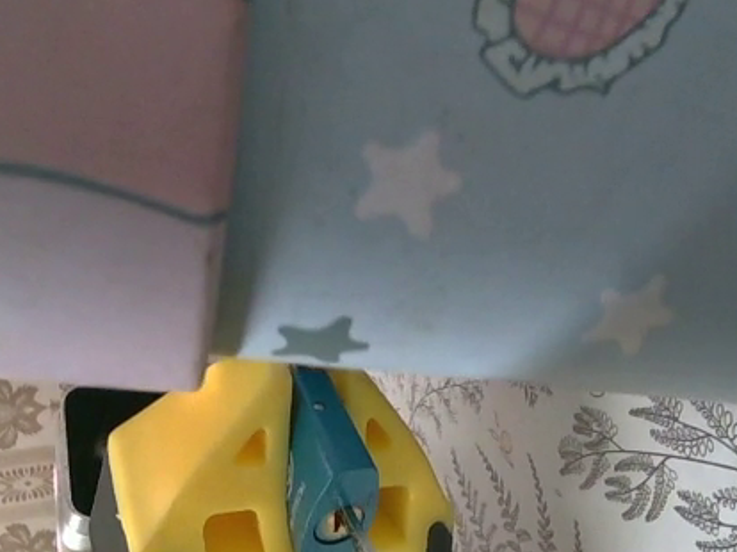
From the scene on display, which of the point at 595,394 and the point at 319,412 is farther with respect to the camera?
the point at 595,394

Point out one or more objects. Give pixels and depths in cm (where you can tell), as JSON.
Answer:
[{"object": "small blue padlock", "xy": [317, 474], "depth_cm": 10.3}, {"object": "pastel tin", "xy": [572, 139]}]

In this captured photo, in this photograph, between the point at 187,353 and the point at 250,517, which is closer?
the point at 187,353

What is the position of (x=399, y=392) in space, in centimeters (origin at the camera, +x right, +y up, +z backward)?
(1.5, -5.7, -33.8)

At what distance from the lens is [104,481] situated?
129 millimetres

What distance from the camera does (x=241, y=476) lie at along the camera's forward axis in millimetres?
106

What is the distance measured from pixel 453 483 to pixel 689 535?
14.8 cm

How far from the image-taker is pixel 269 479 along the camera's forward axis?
4.25 inches

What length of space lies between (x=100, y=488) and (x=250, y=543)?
0.04m

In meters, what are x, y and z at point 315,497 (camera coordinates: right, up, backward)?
(-0.008, -0.033, -0.103)

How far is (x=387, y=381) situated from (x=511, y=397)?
157 mm

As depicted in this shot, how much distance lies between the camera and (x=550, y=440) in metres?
0.18

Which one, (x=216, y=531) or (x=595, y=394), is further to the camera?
(x=595, y=394)

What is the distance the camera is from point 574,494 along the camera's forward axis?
0.17 meters

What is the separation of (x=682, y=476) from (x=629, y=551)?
31 millimetres

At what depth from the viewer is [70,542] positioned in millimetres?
184

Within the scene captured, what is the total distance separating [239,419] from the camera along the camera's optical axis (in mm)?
107

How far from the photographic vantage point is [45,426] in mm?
678
